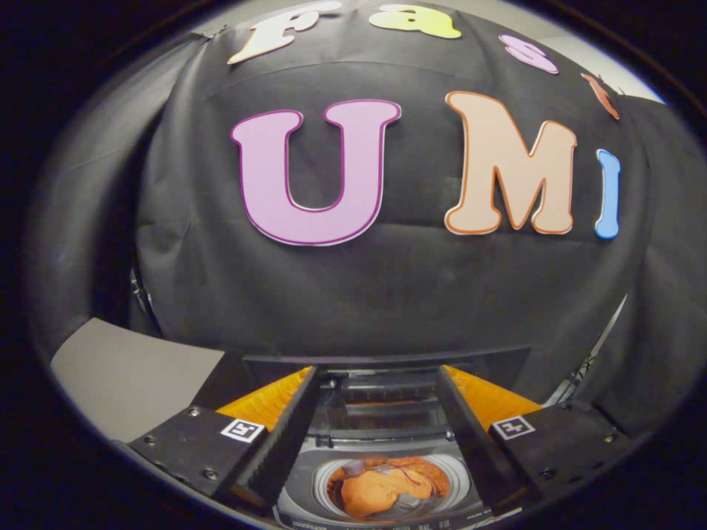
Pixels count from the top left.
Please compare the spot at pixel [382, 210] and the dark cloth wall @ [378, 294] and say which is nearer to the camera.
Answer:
The spot at pixel [382, 210] sits closer.
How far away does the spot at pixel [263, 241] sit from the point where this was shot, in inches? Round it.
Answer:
Depth: 18 inches.
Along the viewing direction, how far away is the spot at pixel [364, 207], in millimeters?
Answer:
I'd say 393 millimeters.
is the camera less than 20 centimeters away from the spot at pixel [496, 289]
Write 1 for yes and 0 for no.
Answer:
0
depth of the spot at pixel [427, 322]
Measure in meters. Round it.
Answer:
I'd say 0.49 meters.
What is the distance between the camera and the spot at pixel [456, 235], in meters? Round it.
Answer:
Around 0.40 meters.
